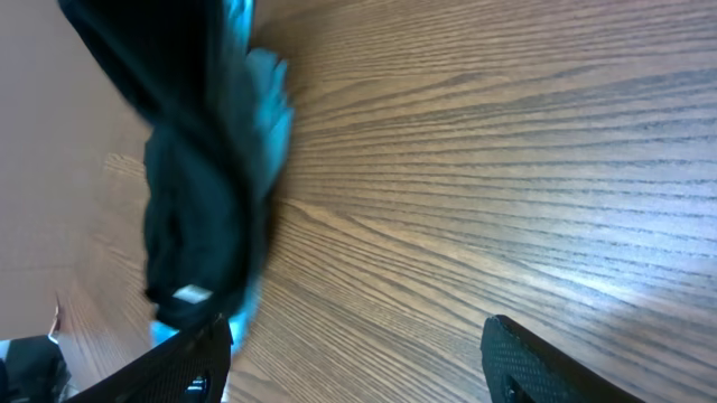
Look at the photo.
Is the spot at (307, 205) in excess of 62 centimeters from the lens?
No
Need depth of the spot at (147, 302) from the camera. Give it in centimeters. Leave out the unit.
52.0
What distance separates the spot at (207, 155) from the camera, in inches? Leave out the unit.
12.3
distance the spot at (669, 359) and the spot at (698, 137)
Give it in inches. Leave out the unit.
4.2
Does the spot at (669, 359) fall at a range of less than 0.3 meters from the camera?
Yes
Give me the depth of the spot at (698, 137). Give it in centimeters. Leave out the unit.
17.3
